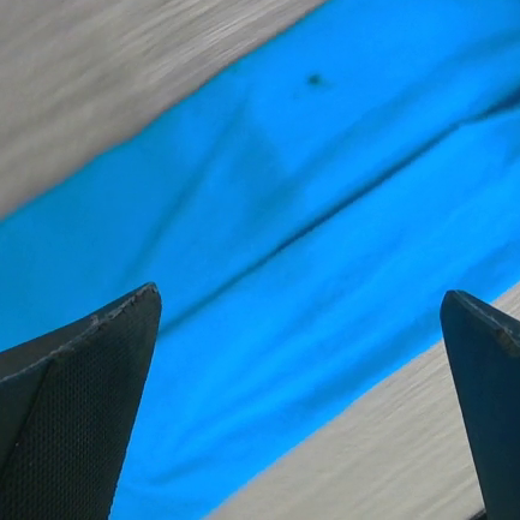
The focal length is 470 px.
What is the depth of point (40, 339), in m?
0.10
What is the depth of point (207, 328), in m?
0.27
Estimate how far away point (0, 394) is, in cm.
7.0
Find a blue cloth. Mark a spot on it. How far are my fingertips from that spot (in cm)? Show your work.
Where the fingertips would meet: at (305, 292), depth ≈ 14.9 cm
Blue cloth: at (401, 153), depth ≈ 28.4 cm
Forward = object depth − fingertip depth = 28.4 − 14.9 = 13.5 cm
Right of the fingertips ≈ 5.5 cm
Down from the fingertips ≈ -6.7 cm
Distance = √(forward² + right² + down²) = √(13.5² + 5.5² + (-6.7)²) = 16.0 cm
